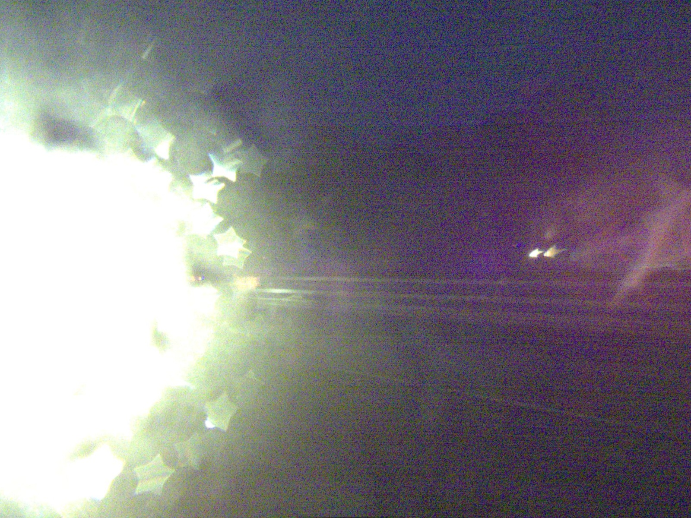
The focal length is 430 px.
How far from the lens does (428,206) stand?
3987cm

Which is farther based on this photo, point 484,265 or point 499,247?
point 499,247

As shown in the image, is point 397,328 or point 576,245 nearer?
point 397,328

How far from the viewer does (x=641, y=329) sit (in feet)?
27.1

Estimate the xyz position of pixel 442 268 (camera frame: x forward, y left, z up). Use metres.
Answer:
(35.07, -7.95, -0.78)

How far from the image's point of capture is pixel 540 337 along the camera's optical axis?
9.74m

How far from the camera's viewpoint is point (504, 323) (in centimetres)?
1009

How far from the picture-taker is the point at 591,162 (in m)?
36.7

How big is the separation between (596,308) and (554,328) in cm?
92

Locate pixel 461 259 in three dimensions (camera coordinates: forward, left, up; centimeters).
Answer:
(3478, -941, -2)

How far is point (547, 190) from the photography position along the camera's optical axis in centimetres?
3733

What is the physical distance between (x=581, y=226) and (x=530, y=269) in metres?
5.46

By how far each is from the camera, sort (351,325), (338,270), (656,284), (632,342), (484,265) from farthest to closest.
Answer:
(338,270), (484,265), (351,325), (656,284), (632,342)

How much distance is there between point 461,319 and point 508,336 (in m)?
1.19

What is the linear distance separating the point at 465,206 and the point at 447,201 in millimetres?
3005

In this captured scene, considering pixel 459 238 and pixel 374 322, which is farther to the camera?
pixel 459 238

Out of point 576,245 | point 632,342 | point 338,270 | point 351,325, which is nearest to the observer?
point 632,342

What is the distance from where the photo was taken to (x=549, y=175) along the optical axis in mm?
35630

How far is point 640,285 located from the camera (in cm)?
983

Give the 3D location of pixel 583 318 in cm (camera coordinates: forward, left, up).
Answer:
(894, -499, -121)

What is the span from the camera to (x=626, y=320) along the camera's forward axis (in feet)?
27.7

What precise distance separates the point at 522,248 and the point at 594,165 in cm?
1013

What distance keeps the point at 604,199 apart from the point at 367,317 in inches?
999
